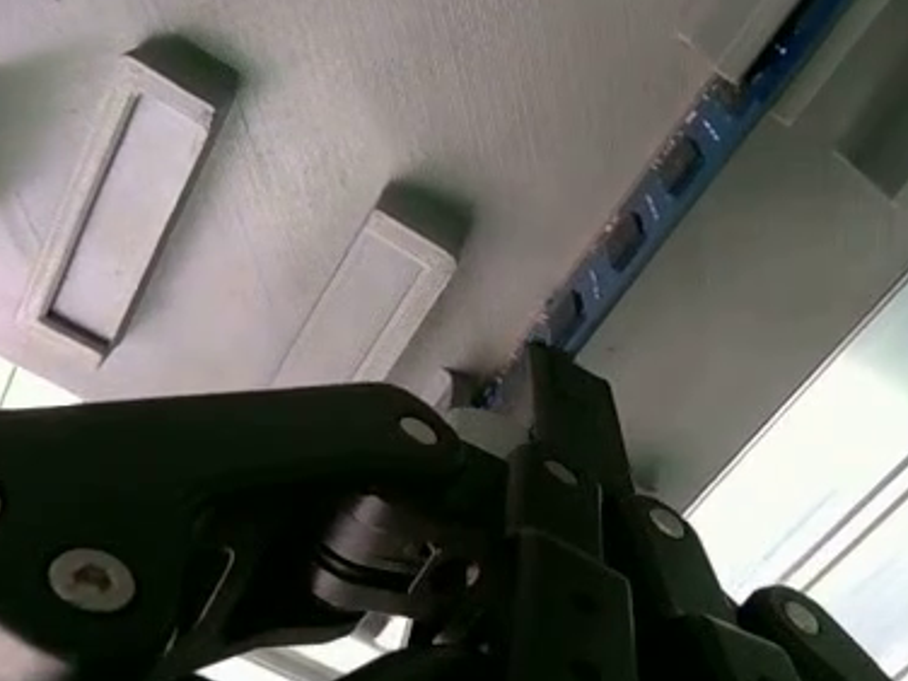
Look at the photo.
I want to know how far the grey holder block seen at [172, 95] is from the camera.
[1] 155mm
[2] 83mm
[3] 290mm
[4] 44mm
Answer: [1] 155mm
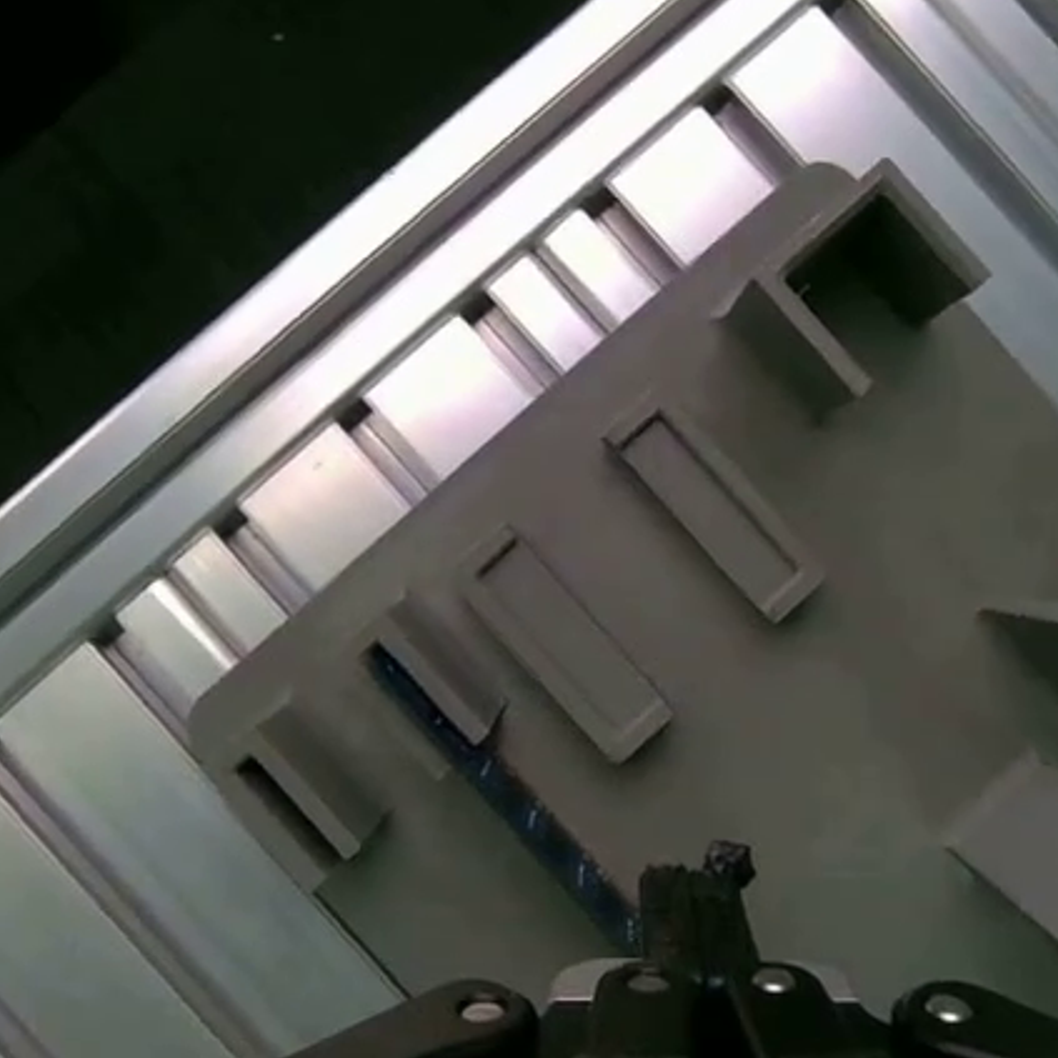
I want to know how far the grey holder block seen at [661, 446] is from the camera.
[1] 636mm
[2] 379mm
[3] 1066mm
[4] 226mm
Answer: [4] 226mm
